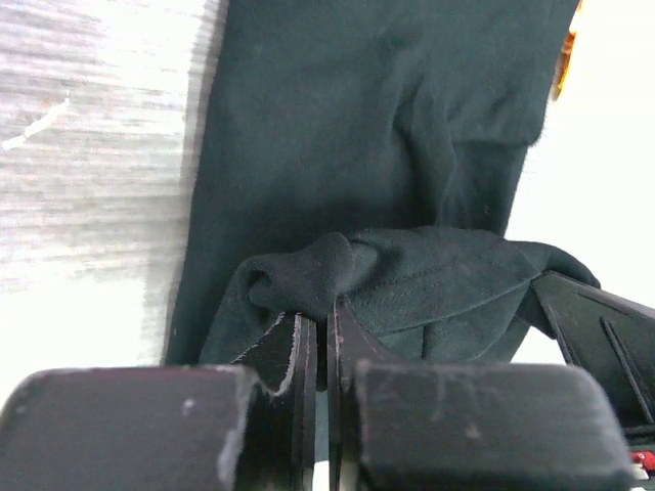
How far apart are the jaw tips and the black cloth near (x=372, y=127)?
A: 18 cm
B: 9 cm
C: 35 cm
=> B
